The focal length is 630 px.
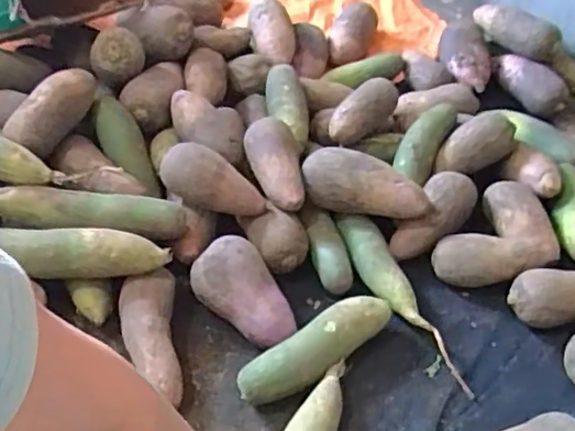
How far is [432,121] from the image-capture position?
35.08 inches

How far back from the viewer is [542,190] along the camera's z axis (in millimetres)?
826

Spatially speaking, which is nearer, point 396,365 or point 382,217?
point 396,365

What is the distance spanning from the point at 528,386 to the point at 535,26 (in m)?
0.585

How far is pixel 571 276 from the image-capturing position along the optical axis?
74.1 centimetres

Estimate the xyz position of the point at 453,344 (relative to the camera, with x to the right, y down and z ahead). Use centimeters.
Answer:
(20.0, 15.6, 74.6)

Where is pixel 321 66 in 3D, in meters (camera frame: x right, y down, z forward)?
(0.057, -0.250, 1.049)

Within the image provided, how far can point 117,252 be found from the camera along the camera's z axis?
0.709 meters

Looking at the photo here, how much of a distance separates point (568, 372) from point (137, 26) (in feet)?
2.479

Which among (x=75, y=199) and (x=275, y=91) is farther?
(x=275, y=91)

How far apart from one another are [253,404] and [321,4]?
0.857m

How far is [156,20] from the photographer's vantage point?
0.942 metres

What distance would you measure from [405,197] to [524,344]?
0.740 feet

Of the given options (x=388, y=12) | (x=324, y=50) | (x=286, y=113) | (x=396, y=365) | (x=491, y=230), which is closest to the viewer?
(x=396, y=365)

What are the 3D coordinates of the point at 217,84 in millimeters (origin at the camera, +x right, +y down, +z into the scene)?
(-107, -200, 956)

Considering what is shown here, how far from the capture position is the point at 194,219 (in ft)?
2.607

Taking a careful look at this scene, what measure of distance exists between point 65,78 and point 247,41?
0.336m

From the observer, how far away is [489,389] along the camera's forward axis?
0.704 metres

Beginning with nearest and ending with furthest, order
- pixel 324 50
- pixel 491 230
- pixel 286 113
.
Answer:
pixel 491 230 → pixel 286 113 → pixel 324 50

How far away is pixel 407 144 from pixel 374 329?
11.85 inches

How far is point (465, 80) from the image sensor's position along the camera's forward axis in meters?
1.036

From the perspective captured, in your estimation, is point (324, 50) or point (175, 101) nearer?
point (175, 101)

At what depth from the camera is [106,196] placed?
76.3 cm
